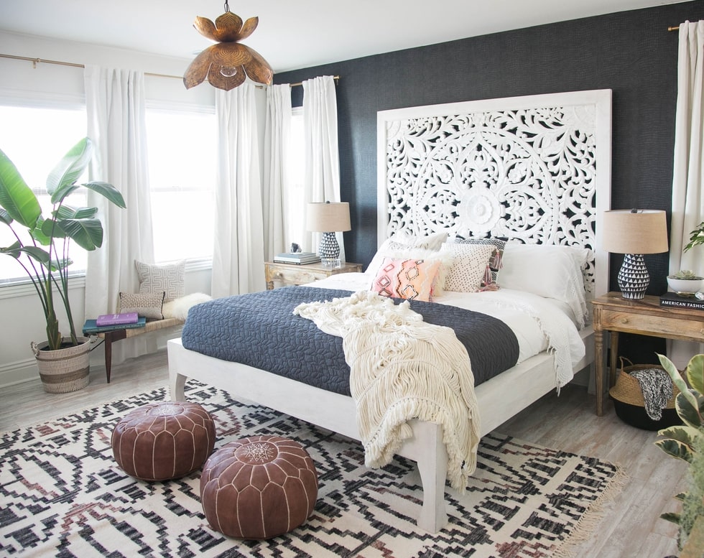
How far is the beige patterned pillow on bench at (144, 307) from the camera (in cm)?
471.5
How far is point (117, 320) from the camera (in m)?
4.430
